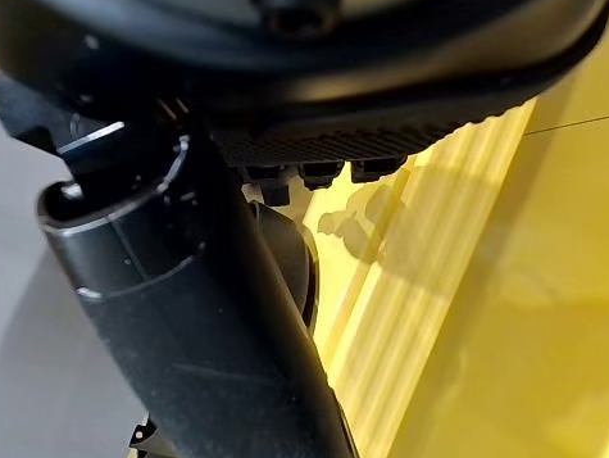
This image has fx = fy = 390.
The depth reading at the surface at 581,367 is 163 mm.
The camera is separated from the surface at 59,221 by 52 mm.
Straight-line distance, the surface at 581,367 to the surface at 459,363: 58 mm.
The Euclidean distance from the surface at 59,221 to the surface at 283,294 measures 37 mm.
